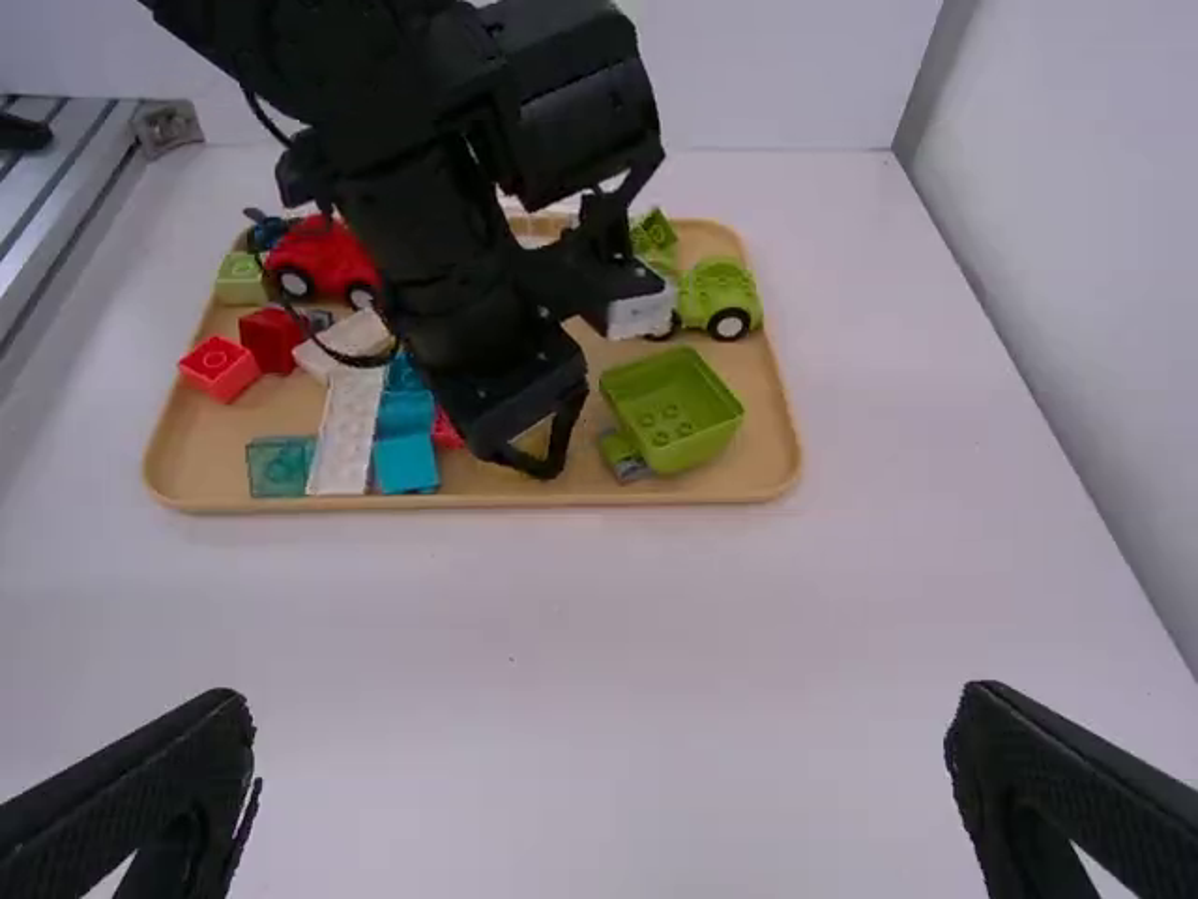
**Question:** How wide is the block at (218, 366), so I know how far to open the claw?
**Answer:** about 3.7 cm

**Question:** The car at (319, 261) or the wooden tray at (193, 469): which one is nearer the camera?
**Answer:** the wooden tray

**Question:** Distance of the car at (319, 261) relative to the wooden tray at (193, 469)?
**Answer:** about 16.2 cm

